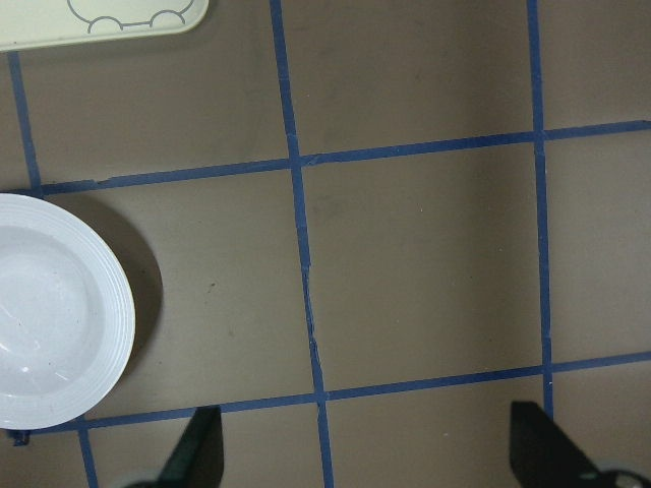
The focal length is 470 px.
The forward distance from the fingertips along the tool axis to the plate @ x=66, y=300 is 29.6 cm.
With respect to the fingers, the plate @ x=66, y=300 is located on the left.
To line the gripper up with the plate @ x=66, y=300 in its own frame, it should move 26.6 cm to the left and 3.0 cm down.
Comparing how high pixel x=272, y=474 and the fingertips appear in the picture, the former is lower.
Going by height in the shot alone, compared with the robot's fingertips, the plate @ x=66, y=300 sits higher.
